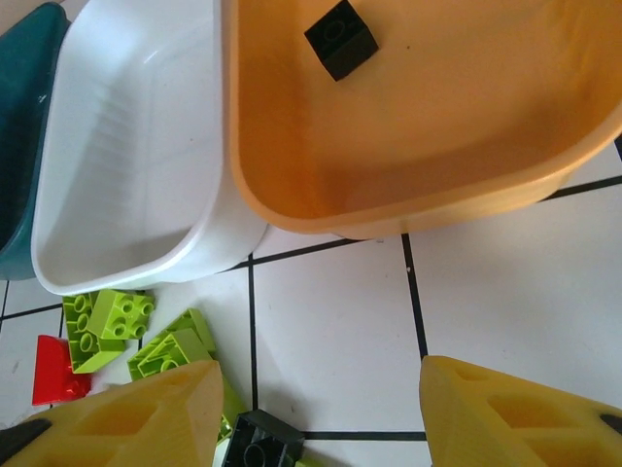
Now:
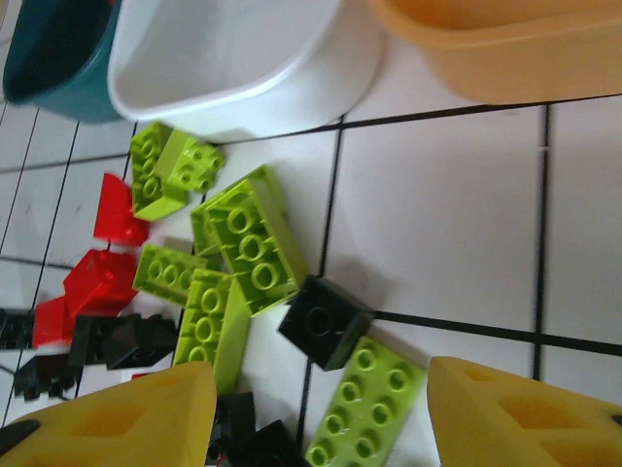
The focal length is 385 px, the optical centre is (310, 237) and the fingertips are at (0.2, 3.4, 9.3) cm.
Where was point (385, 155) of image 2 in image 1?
[290, 286]
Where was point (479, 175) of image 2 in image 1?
[366, 297]
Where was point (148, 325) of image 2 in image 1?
out of view
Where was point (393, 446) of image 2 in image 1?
out of view
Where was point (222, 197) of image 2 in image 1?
[153, 349]
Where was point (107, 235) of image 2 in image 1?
[47, 399]
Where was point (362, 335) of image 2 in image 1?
[297, 459]
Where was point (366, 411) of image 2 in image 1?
out of view
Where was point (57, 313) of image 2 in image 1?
out of view
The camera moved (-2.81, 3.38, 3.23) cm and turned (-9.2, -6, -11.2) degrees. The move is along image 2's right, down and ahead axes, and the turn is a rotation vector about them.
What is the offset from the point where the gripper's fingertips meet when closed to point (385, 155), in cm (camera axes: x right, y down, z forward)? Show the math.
Same point in image 1: (290, 286)
Lens distortion: small
Without the rotation = (290, 286) rotated by (9.2, 6, 11.2) degrees = (327, 223)
Shift in y = 223 − 155 = 68 px
Pixels from centre = 223 − 237 = -14 px
Depth = (focal length × move down − pixels from centre × move ahead) / shift = (385 × 3.38 − (-14) × 3.23) / 68 = (1301.3 − (-45.22)) / 68 = 1346.52 / 68 = 19.8 cm
Right of the camera = (x − centre x) × depth / focal length = (385 − 310) × 19.8 / 385 = 3.9 cm
Down from the camera = (y − centre y) × depth / focal length = (155 − 237) × 19.8 / 385 = -4.2 cm
From the fingertips = (right, down, depth) − fingertips = (3.9, -4.2, 19.8) − (0.2, 3.4, 9.3) = (3.7, -7.6, 10.5) cm
Would closing now pinch that exact spot? no
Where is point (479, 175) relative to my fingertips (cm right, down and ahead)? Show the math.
Same point in image 1: (366, 297)
Lens distortion: small
Without the rotation = (366, 297) rotated by (9.2, 6, 11.2) degrees = (400, 249)
Shift in x = 400 − 479 = -79 px
Pixels from centre = 400 − 310 = 90 px
Depth = (focal length × move right − pixels from centre × move ahead) / shift = (385 × (-2.81) − 90 × 3.23) / (-79) = (-1081.85 − 290.7) / (-79) = -1372.55 / (-79) = 17.4 cm
Right of the camera = (x − centre x) × depth / focal length = (479 − 310) × 17.4 / 385 = 7.6 cm
Down from the camera = (y − centre y) × depth / focal length = (175 − 237) × 17.4 / 385 = -2.8 cm
From the fingertips = (right, down, depth) − fingertips = (7.6, -2.8, 17.4) − (0.2, 3.4, 9.3) = (7.4, -6.2, 8.1) cm
Would closing now pinch that exact spot? no
